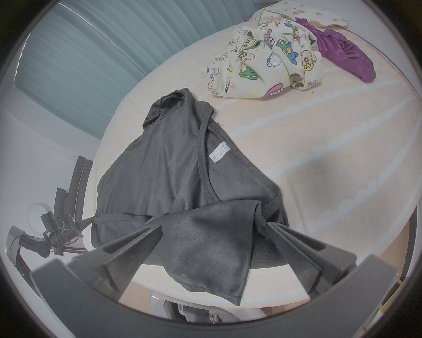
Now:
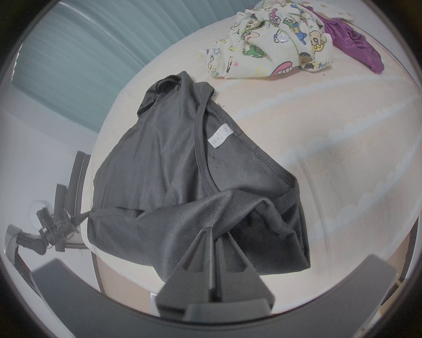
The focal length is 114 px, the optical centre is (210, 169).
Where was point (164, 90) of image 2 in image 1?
[168, 105]
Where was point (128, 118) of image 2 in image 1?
[133, 129]
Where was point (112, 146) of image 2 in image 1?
[117, 154]
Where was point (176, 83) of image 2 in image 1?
[179, 99]
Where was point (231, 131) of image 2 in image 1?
[229, 148]
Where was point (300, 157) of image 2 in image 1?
[285, 170]
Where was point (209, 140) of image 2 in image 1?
[210, 155]
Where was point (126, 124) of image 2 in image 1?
[131, 135]
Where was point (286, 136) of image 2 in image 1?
[274, 153]
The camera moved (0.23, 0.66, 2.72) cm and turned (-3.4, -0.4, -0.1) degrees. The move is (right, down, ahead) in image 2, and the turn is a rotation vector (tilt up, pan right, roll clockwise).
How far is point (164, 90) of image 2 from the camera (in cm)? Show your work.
Same point in image 1: (168, 105)
Lens distortion: too large to triangulate
Depth: about 23.2 cm
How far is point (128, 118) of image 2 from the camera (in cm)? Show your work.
Same point in image 1: (133, 129)
Lens distortion: too large to triangulate
Depth: about 33.9 cm
